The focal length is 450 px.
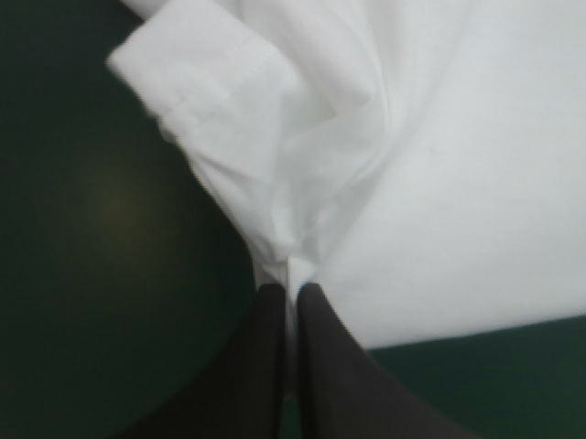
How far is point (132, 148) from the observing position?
18.6cm

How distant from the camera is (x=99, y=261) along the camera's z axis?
201mm

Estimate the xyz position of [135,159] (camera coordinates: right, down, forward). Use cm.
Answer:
(-6.3, -1.5, 18.7)

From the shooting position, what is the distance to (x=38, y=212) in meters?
0.195

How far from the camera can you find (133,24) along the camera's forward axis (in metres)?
0.173

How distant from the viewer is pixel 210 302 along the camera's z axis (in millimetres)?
205

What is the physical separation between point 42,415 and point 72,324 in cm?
5.4

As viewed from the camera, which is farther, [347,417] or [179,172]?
[179,172]

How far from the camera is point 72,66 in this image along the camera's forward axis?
17.7cm

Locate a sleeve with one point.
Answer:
(198, 81)

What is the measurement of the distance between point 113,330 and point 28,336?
40 millimetres

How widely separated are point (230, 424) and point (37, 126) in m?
0.166

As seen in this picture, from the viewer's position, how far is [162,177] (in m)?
0.189

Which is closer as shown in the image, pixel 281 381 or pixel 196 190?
pixel 281 381

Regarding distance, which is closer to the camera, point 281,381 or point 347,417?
point 347,417

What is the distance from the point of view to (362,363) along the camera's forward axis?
0.079 meters

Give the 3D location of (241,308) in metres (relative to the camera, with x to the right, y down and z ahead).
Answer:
(-0.022, 0.051, 0.205)
